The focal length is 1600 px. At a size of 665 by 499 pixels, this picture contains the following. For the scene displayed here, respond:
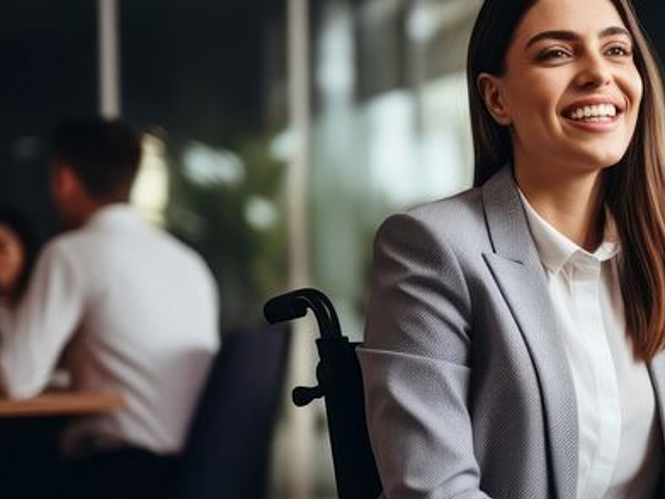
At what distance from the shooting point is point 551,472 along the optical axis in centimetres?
162

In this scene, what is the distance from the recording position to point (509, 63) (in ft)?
5.66

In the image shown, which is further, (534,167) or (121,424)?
(121,424)

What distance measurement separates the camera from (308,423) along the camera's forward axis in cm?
723

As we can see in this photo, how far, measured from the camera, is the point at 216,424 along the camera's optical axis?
3.52 metres

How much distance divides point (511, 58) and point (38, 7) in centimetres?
543

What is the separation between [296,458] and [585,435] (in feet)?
18.3

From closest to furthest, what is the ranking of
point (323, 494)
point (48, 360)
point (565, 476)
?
1. point (565, 476)
2. point (48, 360)
3. point (323, 494)

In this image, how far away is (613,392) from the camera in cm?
169

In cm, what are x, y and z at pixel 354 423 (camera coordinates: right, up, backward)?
(2, -19, -171)

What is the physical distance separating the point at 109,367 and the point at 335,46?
3.95 meters

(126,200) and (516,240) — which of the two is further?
(126,200)

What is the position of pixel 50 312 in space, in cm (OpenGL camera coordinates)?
(-62, -14, -352)

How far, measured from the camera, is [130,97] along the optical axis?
6.97 meters

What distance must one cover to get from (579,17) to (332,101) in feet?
18.6

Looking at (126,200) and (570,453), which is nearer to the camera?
(570,453)

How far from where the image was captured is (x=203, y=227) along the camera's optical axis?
7.08 metres

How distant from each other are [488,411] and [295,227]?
5.66 metres

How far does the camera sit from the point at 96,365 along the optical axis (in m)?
3.66

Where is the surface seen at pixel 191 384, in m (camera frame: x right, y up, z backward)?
(-0.32, -0.31, -3.67)

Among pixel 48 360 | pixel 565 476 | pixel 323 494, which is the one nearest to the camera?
pixel 565 476

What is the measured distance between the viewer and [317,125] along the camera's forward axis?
733 centimetres

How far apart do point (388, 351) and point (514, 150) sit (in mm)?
305
